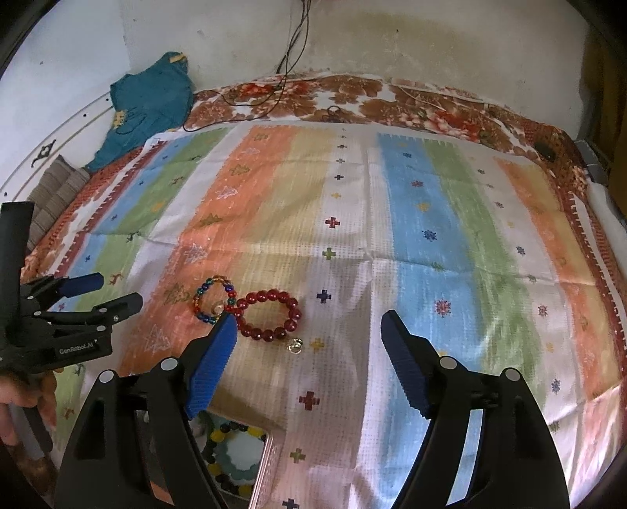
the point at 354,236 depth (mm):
315
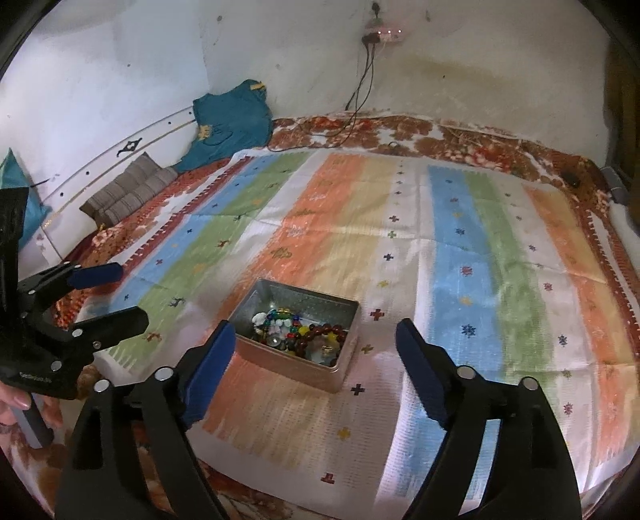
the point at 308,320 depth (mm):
334
